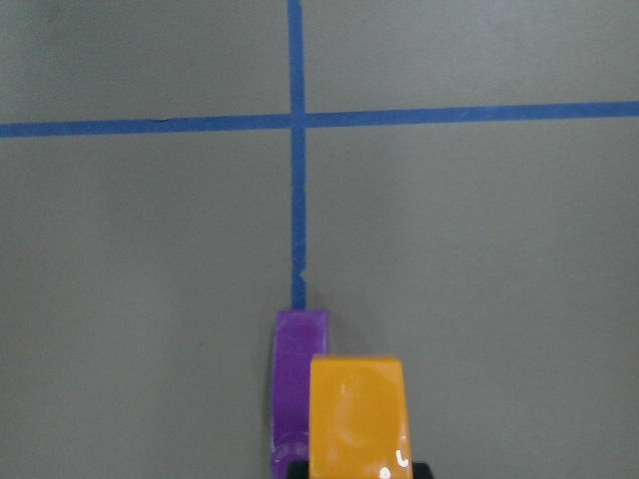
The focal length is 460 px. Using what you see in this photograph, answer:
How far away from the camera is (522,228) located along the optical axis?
29.1 centimetres

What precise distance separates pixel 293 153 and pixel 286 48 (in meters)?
0.07

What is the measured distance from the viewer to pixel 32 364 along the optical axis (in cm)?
31.1

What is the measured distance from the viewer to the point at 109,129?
1.048ft

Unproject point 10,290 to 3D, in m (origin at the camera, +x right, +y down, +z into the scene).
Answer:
(-0.213, 0.036, 0.317)

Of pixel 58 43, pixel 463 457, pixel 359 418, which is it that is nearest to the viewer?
pixel 359 418

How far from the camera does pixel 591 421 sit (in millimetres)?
278

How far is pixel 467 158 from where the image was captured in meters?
0.30

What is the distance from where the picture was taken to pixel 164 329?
305 mm

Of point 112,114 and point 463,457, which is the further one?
point 112,114

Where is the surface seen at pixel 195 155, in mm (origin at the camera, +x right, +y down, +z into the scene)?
(-85, -56, 313)

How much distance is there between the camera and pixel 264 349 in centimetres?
29.8

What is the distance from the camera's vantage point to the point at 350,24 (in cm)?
31.0

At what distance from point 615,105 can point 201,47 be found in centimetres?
27.5

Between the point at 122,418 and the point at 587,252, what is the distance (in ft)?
1.04

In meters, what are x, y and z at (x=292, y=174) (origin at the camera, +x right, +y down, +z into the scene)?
(-0.019, -0.042, 0.306)

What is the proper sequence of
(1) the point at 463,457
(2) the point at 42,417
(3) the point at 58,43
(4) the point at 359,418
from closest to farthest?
(4) the point at 359,418
(1) the point at 463,457
(2) the point at 42,417
(3) the point at 58,43

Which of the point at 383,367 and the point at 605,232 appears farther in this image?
the point at 605,232

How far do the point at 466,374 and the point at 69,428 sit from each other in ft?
0.86

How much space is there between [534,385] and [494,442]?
4.3 centimetres

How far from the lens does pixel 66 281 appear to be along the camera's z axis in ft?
1.03

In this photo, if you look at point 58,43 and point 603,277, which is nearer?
point 603,277

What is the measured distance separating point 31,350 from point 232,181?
0.585ft
